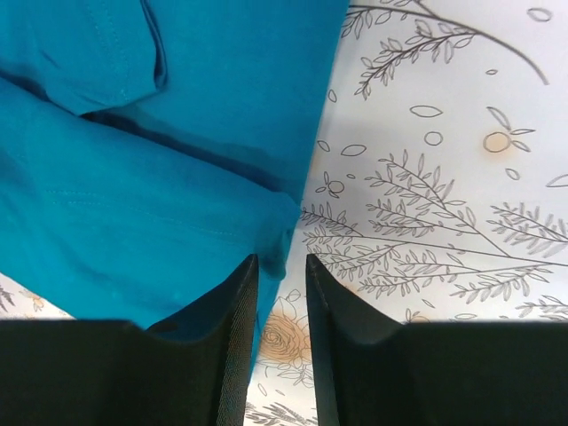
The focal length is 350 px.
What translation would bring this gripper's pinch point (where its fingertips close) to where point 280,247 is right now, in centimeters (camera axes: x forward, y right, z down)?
(1.0, 0.0, -0.5)

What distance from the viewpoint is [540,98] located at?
0.120m

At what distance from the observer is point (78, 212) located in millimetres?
175

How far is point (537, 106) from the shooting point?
0.121m

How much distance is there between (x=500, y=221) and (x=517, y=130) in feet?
0.123

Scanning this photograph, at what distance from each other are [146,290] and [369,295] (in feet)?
0.423

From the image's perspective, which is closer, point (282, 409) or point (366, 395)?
point (366, 395)

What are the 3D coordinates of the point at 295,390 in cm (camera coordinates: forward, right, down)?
(23.7, 0.8, 11.8)

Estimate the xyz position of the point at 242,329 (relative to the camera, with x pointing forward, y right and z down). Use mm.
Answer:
(97, -12, 31)

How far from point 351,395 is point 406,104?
0.365 feet

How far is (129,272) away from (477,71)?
19.6 centimetres

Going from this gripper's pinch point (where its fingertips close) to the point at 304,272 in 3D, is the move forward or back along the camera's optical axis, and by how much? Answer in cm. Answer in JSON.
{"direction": "forward", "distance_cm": 3.8}

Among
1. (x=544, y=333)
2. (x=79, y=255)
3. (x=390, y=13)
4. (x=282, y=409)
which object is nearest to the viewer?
(x=544, y=333)

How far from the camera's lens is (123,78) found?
0.481 ft

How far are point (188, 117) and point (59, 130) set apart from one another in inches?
2.18

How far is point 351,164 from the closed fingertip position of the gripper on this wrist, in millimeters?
52

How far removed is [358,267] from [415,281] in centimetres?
2.8

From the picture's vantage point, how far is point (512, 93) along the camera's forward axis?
12.2cm

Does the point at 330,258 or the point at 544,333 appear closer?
the point at 544,333

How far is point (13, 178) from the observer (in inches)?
7.47

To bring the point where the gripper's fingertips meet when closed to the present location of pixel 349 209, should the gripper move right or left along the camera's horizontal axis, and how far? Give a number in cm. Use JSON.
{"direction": "right", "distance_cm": 3.2}

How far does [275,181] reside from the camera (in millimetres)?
161

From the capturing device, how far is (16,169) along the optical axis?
18.1 cm

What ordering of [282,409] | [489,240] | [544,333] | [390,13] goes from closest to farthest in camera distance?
[544,333] → [390,13] → [489,240] → [282,409]

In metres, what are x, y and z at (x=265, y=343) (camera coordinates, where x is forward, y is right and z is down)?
(0.225, -0.012, 0.082)

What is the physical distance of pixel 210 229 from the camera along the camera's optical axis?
156mm

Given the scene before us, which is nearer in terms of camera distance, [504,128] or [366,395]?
[366,395]
